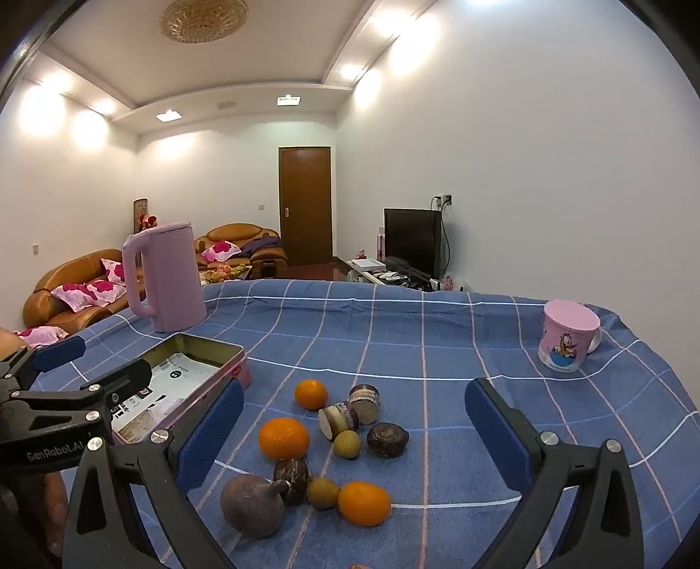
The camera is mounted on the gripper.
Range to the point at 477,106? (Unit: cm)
113.1 centimeters.
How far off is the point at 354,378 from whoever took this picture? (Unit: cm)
34.1 centimeters.
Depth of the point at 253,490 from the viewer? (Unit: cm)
13.9 centimeters.
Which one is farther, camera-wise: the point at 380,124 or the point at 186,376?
The point at 380,124.
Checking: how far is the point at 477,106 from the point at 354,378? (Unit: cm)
163.7 centimeters.
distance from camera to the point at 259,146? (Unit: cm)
373.4 centimeters.
